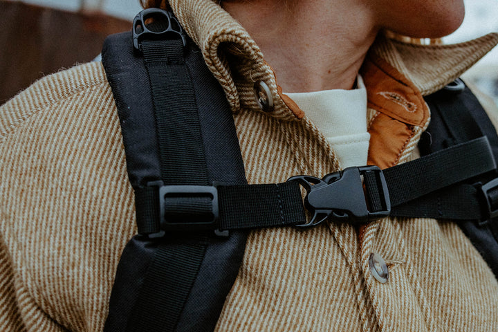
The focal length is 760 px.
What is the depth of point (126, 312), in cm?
45.4
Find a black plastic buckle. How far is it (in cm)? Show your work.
Position in the image: (344, 196)
Edges: (305, 198), (388, 193)
Size in the image = √((388 − 305)² + (198 − 193)²) = 83 px
Physical size ≈ 5.4 cm
Depth = focal length × physical size ÷ size in the image = 760 × 5.4 ÷ 83 = 49.4 cm
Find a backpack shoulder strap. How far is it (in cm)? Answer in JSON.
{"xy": [463, 128], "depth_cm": 58.5}
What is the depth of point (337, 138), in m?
0.528
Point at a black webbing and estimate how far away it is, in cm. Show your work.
Position in the image: (291, 200)
Edges: (139, 217), (493, 170)
Size in the image = √((493 − 139)² + (217 − 170)²) = 357 px
Physical size ≈ 24.4 cm
Depth = focal length × physical size ÷ size in the image = 760 × 24.4 ÷ 357 = 51.9 cm
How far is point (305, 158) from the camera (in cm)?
50.7
